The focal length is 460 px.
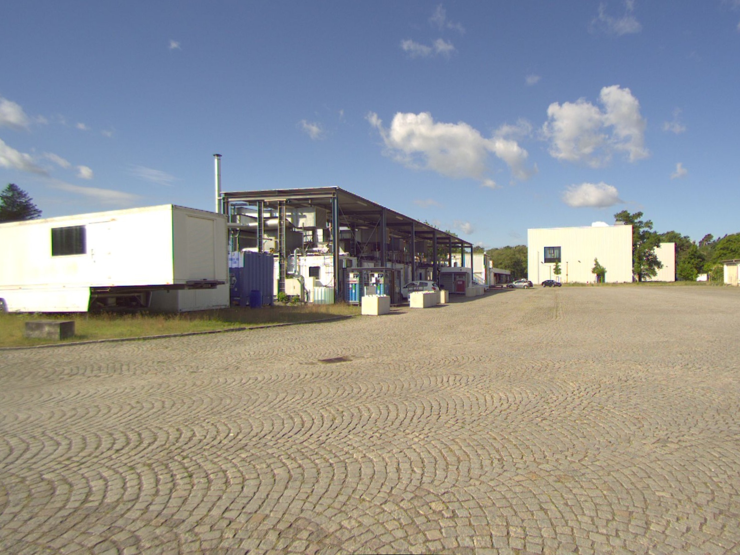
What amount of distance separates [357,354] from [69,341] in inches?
297

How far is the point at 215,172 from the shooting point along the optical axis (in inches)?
1210

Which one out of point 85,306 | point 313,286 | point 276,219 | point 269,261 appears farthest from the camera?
point 276,219

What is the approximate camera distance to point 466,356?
8253 mm

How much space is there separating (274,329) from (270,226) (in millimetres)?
17671

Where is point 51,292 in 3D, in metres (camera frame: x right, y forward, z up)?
(-11.38, 17.13, -0.51)

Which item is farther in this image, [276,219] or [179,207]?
[276,219]

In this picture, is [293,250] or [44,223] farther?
[293,250]

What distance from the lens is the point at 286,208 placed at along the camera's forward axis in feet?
97.1

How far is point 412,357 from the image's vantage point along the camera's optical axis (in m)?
8.66

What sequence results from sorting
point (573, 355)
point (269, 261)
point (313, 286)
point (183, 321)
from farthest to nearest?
point (313, 286)
point (269, 261)
point (183, 321)
point (573, 355)

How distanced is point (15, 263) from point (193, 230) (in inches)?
305

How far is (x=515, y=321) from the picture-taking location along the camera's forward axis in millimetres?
15670

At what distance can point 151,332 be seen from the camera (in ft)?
43.9

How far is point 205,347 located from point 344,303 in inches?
460

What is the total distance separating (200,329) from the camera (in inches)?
549

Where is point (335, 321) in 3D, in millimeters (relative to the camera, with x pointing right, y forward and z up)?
(-1194, 15944, -1456)

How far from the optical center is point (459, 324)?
49.0ft

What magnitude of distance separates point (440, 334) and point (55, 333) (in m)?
10.2

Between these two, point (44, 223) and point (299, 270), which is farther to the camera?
point (299, 270)

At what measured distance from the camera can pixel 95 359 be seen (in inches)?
378

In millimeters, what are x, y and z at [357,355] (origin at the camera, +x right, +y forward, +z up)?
(-247, 9609, -1589)

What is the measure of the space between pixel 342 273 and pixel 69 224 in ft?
47.0
